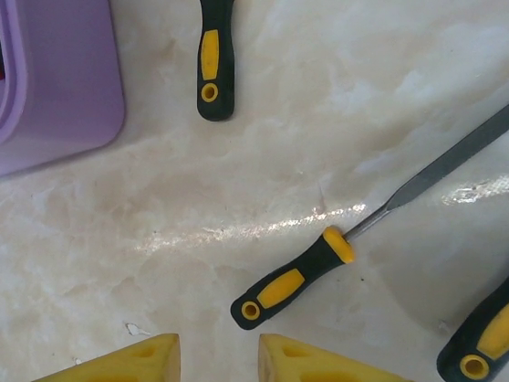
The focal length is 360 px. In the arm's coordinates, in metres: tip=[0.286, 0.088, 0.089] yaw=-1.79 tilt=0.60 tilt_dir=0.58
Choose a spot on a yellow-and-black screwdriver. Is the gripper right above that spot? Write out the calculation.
Yellow-and-black screwdriver: pixel (283, 285)
Going straight down, the gripper lands at: (286, 293)
Gap right in the picture ≈ -0.002 m
Gap up in the picture ≈ 0.003 m
Picture right, in the arm's axes = (cos(yaw), sin(yaw)) = (cos(-1.79), sin(-1.79)) = (-0.217, -0.976)
Picture up, in the arm's axes = (-sin(yaw), cos(yaw)) = (0.976, -0.217)
Move = gap right × picture right + gap up × picture up = -0.002 × (-0.217, -0.976) + 0.003 × (0.976, -0.217) = (0.003, 0.001) m
New position = tip + move = (0.286, 0.088) + (0.003, 0.001) = (0.289, 0.089) m
Distance to move = √(0.003² + 0.001²) = 0.003 m
Lined up (within 0.02 m)? 0.003 < 0.02, so yes
